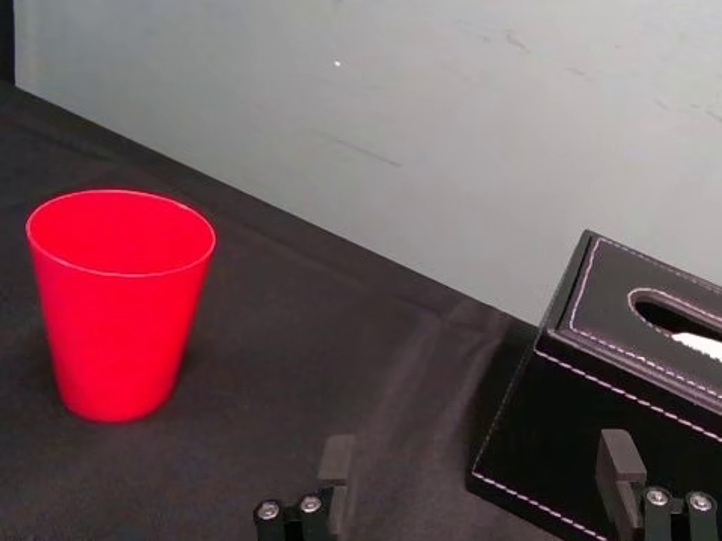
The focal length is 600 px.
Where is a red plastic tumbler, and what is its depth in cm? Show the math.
Location: (121, 256)
Edges: (112, 190), (156, 407)
Size in the image = √((156 − 112)² + (407 − 190)²) = 221 px
Physical size ≈ 9.3 cm
Depth = focal length × physical size ÷ size in the image = 600 × 9.3 ÷ 221 = 25.2 cm
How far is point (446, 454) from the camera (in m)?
0.29
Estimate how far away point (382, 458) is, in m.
0.28
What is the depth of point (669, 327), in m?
0.29
